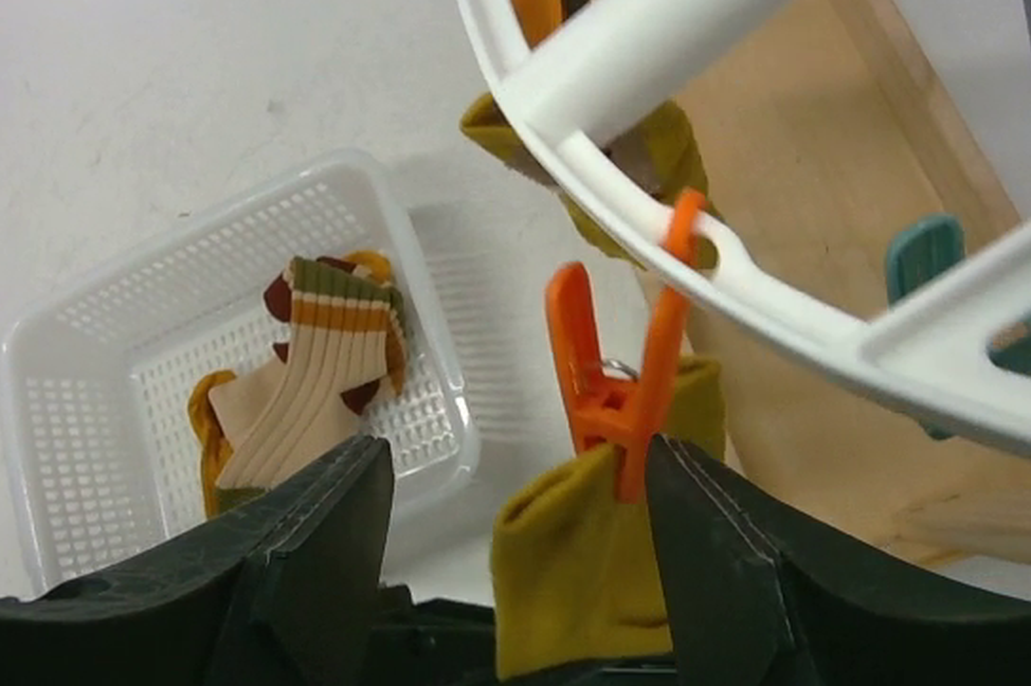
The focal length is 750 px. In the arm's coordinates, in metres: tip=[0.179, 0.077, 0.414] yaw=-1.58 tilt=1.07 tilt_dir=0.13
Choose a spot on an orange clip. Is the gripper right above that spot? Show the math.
Orange clip: at (618, 410)
Going straight down, the gripper lands at: (642, 476)
Gap right in the picture ≈ 0.021 m (as if seen from straight overhead; perspective puts the point's pixel left of the landing spot)
Gap up in the picture ≈ 0.008 m
Picture right, in the arm's axes = (cos(yaw), sin(yaw)) = (cos(-1.58), sin(-1.58)) = (-0.009, -1.000)
Picture up, in the arm's axes = (-sin(yaw), cos(yaw)) = (1.000, -0.009)
Move = gap right * picture right + gap up * picture up = 0.021 * (-0.009, -1.000) + 0.008 * (1.000, -0.009) = (0.008, -0.021) m
Goal = tip + move = (0.179, 0.077) + (0.008, -0.021) = (0.187, 0.056) m
Distance to move = sqrt(0.008^2 + (-0.021)^2) = 0.022 m
Lined up (within 0.02 m)? 0.022 >= 0.02, so no
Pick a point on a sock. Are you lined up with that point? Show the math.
Sock: at (571, 556)
Going straight down, the gripper lands at: (642, 476)
Gap right in the picture ≈ 0.004 m
Gap up in the picture ≈ -0.027 m
Picture right, in the arm's axes = (cos(yaw), sin(yaw)) = (cos(-1.58), sin(-1.58)) = (-0.009, -1.000)
Picture up, in the arm's axes = (-sin(yaw), cos(yaw)) = (1.000, -0.009)
Move = gap right * picture right + gap up * picture up = 0.004 * (-0.009, -1.000) + (-0.027) * (1.000, -0.009) = (-0.027, -0.004) m
Goal = tip + move = (0.179, 0.077) + (-0.027, -0.004) = (0.152, 0.073) m
Distance to move = sqrt((-0.027)^2 + (-0.004)^2) = 0.027 m
Lined up (within 0.02 m)? 0.027 >= 0.02, so no
